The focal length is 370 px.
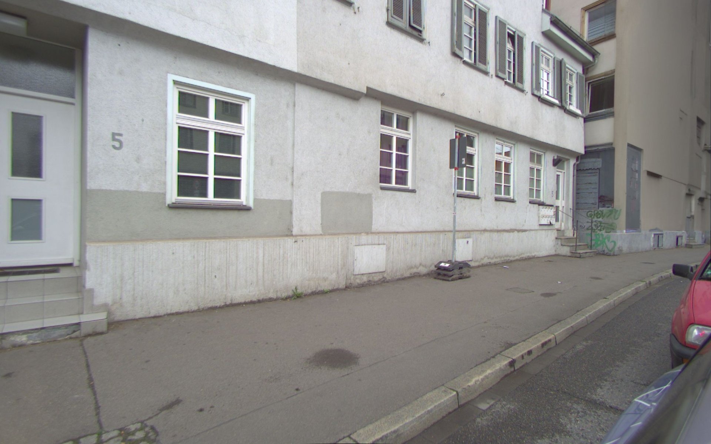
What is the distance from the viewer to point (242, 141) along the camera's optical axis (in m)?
5.49

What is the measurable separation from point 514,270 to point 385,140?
4466 millimetres

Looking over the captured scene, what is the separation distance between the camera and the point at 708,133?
16896mm

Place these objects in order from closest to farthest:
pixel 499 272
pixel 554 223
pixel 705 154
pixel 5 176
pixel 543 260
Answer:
pixel 5 176 → pixel 499 272 → pixel 543 260 → pixel 554 223 → pixel 705 154

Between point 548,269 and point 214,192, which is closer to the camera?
point 214,192

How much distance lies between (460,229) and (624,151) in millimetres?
8685

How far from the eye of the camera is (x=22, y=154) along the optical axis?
18.2ft

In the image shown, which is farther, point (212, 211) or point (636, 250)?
point (636, 250)

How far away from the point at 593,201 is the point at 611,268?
5.45 meters

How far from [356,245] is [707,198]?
67.2 feet

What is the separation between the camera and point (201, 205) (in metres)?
5.06

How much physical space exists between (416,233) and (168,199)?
489 cm

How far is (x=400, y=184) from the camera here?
7.86 meters

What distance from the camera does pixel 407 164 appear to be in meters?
8.18

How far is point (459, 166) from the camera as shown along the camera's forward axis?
7.90m

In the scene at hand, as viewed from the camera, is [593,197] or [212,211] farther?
[593,197]

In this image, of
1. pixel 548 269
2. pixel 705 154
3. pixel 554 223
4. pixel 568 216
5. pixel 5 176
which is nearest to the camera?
pixel 5 176

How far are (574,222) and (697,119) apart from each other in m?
9.35

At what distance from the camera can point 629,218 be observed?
13889mm

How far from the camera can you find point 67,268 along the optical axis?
4.83 metres

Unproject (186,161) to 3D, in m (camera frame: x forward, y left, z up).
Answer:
(5.08, 2.26, 0.75)

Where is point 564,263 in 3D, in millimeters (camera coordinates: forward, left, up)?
(10265, -5958, -1230)

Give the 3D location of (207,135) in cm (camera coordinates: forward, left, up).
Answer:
(527, 205, 114)
